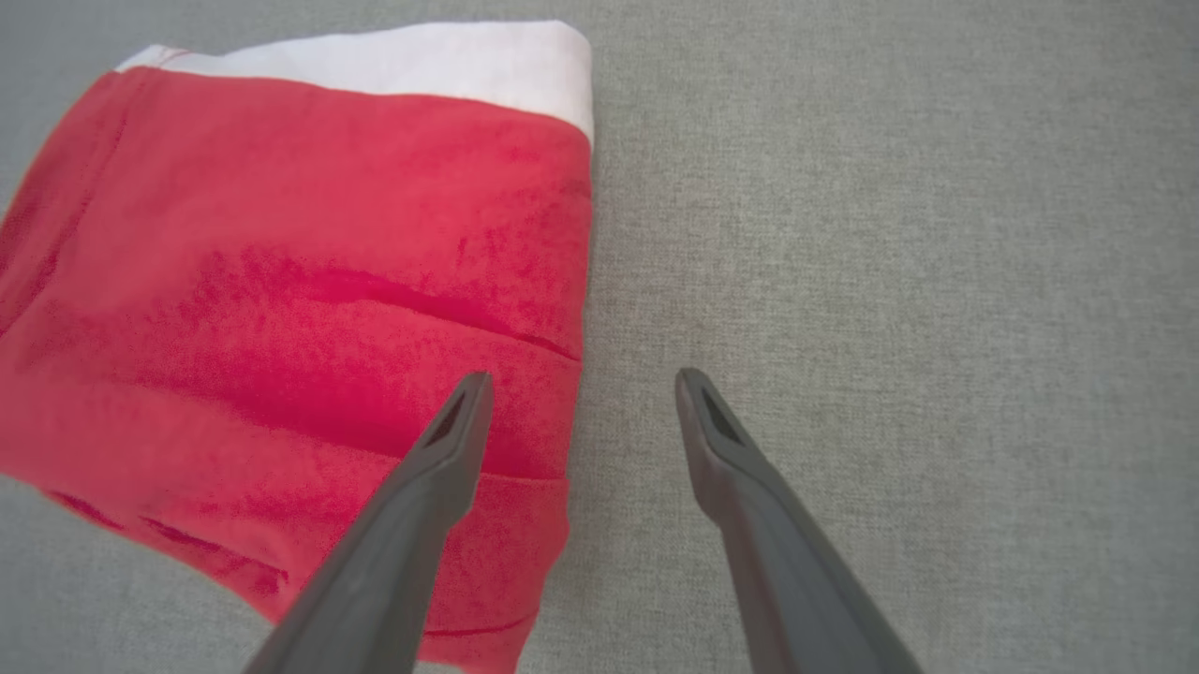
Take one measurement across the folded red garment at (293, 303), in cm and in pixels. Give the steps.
True span ≈ 16.0 cm
Edges: (254, 607), (323, 79)
Span in the image = √((323 - 254)² + (607 - 79)²) = 532 px
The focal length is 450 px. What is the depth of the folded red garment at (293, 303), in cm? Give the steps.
Distance from the camera = focal length · true span / span in the image = 450 · 16.0 / 532 = 13.5 cm
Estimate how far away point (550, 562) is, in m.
0.124
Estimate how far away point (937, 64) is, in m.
0.152
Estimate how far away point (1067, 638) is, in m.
0.117
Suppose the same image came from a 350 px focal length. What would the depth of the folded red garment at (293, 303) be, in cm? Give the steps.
Distance from the camera = focal length · true span / span in the image = 350 · 16.0 / 532 = 10.5 cm
